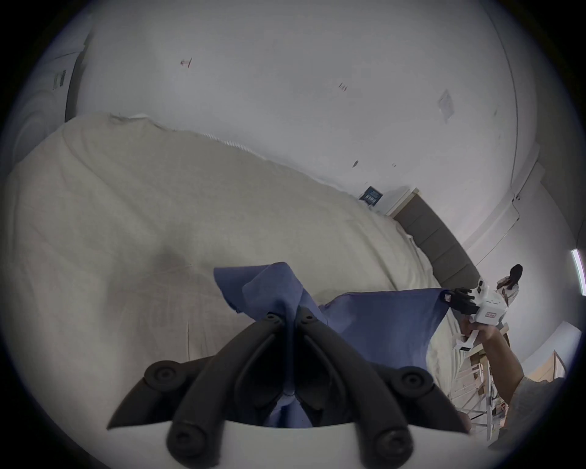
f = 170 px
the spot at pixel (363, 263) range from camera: 49.9 cm
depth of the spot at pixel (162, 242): 21.4 cm
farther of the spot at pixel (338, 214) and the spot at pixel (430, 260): the spot at pixel (430, 260)
